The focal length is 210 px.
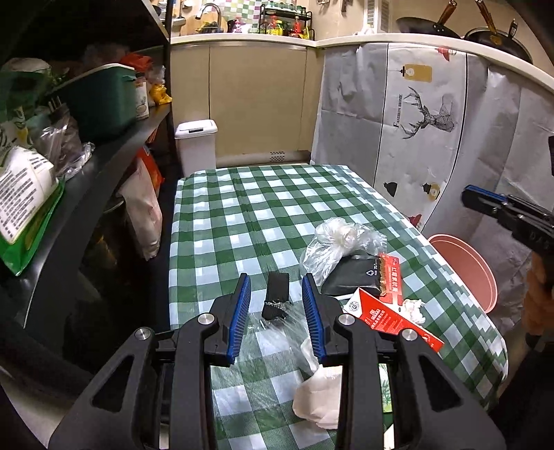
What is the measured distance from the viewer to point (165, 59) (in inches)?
26.97

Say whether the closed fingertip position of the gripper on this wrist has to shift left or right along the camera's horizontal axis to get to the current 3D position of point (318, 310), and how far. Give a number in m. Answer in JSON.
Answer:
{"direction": "right", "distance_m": 0.018}

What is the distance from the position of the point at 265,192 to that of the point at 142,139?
1.059 feet

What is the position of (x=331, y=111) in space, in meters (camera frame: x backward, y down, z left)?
(-0.966, -0.588, -0.280)

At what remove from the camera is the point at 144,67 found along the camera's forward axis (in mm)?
458

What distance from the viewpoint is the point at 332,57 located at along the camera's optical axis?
32.60 inches

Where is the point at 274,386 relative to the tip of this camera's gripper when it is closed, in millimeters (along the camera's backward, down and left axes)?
(-42, 130, 4)

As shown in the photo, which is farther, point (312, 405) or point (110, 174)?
point (110, 174)

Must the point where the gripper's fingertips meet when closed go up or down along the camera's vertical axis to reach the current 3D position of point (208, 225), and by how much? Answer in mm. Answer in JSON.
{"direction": "up", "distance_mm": 35}

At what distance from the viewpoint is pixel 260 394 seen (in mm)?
164

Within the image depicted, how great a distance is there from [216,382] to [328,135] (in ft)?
3.724

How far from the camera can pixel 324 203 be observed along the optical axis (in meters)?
0.445

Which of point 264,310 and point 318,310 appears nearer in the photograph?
point 318,310

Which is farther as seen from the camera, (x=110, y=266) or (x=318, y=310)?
(x=110, y=266)

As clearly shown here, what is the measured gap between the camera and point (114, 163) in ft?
0.768

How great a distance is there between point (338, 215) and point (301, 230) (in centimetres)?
9.5

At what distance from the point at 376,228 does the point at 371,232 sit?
6.0 cm

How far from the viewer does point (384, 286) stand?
0.249 m

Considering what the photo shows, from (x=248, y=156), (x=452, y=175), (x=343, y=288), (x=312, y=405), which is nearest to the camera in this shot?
(x=312, y=405)

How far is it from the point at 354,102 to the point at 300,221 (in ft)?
2.370

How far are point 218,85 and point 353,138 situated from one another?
0.736 m

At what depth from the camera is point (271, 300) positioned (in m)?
0.224

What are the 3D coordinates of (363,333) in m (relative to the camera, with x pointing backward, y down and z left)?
(-0.068, 0.040, -0.032)

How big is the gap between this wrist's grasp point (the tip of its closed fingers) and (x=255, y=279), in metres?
0.161

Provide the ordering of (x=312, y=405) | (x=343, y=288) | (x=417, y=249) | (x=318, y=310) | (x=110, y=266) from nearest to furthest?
(x=318, y=310) → (x=312, y=405) → (x=343, y=288) → (x=417, y=249) → (x=110, y=266)

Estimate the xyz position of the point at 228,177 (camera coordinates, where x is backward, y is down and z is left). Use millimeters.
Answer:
(-513, -121, 124)

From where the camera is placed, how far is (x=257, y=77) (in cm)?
95.3
